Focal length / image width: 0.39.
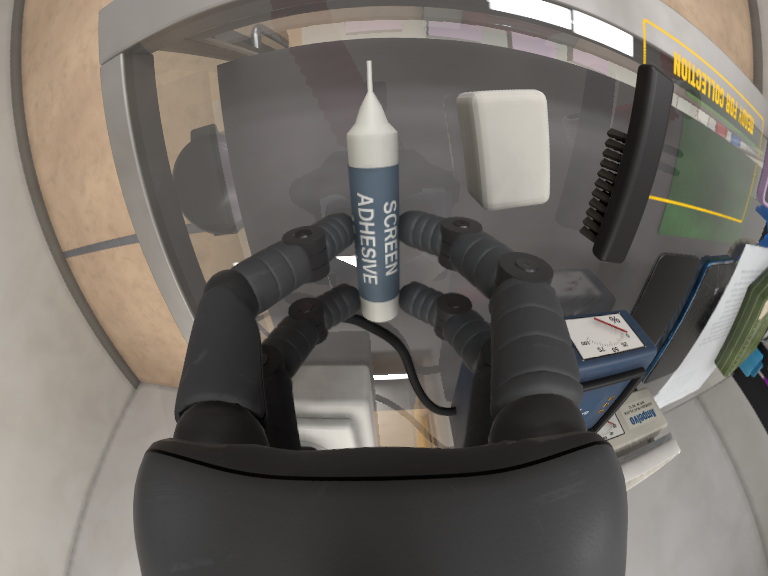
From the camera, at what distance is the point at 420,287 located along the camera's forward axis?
0.138 meters

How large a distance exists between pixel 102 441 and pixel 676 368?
2526 millimetres

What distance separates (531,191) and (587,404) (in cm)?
14.2

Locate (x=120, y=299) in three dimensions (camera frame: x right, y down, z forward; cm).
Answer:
(-146.6, 6.4, 118.8)

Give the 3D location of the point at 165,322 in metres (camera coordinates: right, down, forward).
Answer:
(-1.172, 0.185, 1.282)

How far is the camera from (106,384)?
128.0cm

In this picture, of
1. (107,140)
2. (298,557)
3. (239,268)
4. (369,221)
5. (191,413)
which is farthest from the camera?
(107,140)

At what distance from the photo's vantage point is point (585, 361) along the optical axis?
12.8cm

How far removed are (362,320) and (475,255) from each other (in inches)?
3.24

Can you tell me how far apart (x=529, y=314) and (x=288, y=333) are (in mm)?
88

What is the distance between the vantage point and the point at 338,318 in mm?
133

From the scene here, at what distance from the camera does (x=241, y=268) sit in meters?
0.083

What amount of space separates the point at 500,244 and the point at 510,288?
0.025m

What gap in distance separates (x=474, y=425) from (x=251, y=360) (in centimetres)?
6.7

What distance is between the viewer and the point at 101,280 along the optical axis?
1110 mm

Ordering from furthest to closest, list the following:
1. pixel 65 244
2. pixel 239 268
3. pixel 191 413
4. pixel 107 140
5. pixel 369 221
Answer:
pixel 65 244 > pixel 107 140 > pixel 369 221 > pixel 239 268 > pixel 191 413

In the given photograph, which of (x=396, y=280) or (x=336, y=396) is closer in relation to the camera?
(x=396, y=280)

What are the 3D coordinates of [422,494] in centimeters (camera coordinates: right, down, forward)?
(0.4, 2.3, 2.7)

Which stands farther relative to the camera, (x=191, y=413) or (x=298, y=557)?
(x=191, y=413)

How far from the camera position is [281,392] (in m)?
0.091

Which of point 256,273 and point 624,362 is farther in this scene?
point 624,362

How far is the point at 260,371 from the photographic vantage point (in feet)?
0.199

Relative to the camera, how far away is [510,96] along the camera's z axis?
78 mm
